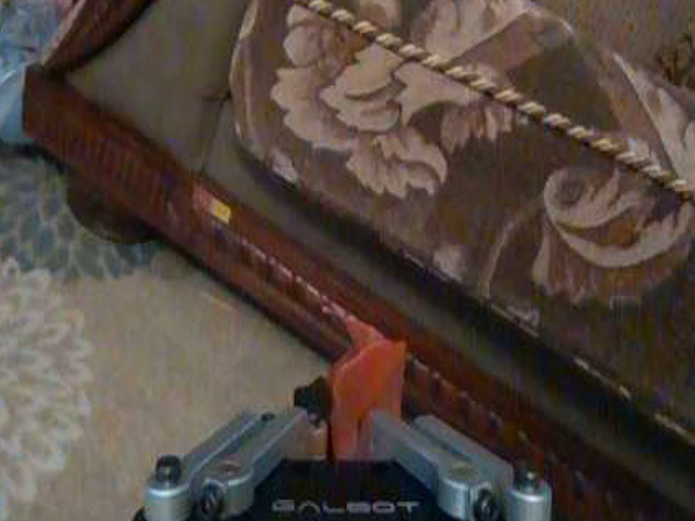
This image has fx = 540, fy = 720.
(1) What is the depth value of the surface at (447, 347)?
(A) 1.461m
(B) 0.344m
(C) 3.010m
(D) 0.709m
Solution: (D) 0.709m
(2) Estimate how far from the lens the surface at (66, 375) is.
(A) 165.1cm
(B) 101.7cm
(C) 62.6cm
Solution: (C) 62.6cm
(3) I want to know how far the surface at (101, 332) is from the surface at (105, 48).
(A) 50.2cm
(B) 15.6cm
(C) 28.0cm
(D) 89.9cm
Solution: (C) 28.0cm
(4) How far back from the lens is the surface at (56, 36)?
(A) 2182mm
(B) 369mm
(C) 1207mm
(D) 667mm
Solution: (D) 667mm
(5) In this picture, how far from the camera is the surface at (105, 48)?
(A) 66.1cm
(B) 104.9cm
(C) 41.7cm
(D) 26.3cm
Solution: (A) 66.1cm
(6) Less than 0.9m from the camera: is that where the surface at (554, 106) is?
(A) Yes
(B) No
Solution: (A) Yes
